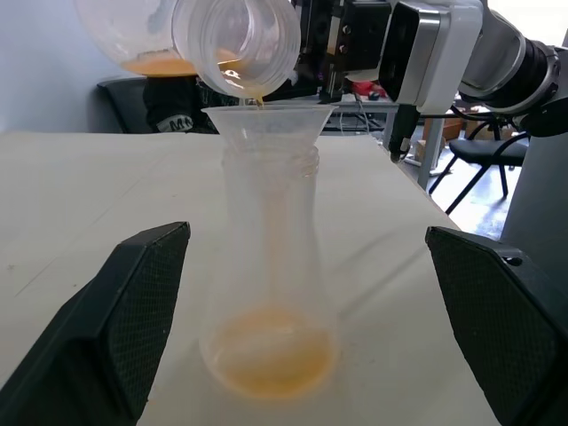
- Which one is closer to the lens, the point at 513,79 or the point at 364,237, in this image?
= point at 513,79
- Compare the point at 150,282 with the point at 90,220: which one is closer to the camera?
= point at 150,282
- Depth ordering question: the point at 374,40 in front of the point at 368,262 relative to the camera? Return a boolean.
= True
- How far does the camera sit from the point at 146,303, in centimetres?
= 7.1
- Find the distance between the point at 90,220 and the point at 374,40. Answer in centimetres.
= 34.3
